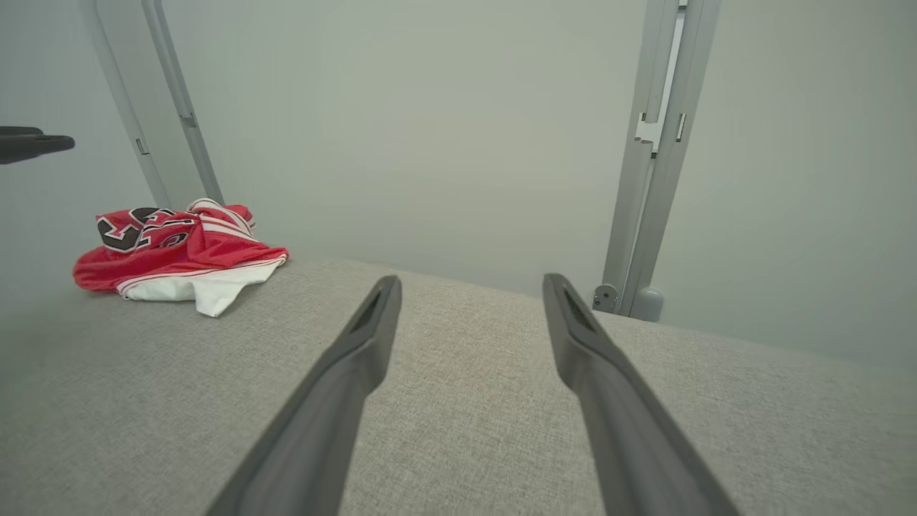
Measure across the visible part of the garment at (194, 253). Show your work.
Real size ≈ 19.8 cm
Endpoints: (99, 234), (274, 270)
Size in pixels = √((274 - 99)² + (270 - 234)²) = 179 px
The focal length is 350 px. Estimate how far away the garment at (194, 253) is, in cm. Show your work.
Depth = focal length × real size / size in pixels = 350 × 19.8 / 179 = 38.7 cm
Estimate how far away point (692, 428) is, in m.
0.197
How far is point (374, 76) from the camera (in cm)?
60.2
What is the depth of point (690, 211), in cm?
49.1
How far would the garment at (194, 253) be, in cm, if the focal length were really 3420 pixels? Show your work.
Depth = focal length × real size / size in pixels = 3420 × 19.8 / 179 = 378.3 cm
